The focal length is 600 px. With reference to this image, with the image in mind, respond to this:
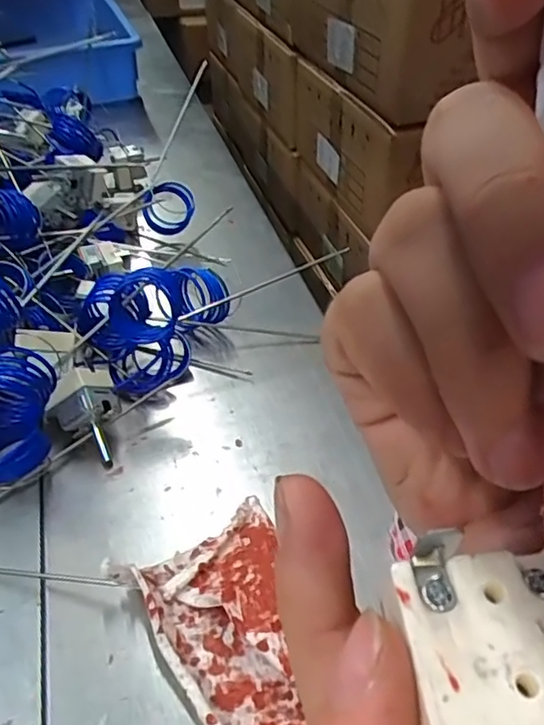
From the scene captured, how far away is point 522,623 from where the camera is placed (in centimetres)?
8.5

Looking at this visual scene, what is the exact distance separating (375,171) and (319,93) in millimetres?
222

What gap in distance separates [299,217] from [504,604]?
50.17 inches

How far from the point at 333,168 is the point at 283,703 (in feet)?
3.14

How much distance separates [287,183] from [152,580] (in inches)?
43.72

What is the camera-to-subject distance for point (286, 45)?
1129 millimetres

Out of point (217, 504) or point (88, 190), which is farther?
point (88, 190)

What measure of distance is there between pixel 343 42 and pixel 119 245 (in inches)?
27.04

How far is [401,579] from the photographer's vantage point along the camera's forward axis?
0.09 metres

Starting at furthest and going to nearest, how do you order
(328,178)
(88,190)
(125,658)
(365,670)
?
(328,178)
(88,190)
(125,658)
(365,670)

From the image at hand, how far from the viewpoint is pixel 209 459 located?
0.37m

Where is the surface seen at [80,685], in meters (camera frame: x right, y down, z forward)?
(-0.087, 0.146, 0.270)

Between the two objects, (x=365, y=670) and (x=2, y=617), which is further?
(x=2, y=617)

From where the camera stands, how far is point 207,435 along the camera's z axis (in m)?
0.38

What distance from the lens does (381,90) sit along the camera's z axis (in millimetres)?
858

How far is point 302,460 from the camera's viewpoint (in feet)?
1.22

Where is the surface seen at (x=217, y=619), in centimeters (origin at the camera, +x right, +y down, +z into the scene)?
(-2.6, 12.5, 29.1)

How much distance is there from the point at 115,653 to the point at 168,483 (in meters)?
0.10

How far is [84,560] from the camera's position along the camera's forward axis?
1.022 ft

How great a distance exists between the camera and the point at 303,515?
103 mm

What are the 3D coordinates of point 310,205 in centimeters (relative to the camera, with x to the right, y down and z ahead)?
(8.0, -32.7, 124.7)

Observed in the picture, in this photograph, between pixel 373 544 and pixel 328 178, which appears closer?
pixel 373 544

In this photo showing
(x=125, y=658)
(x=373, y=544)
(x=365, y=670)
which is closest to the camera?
(x=365, y=670)
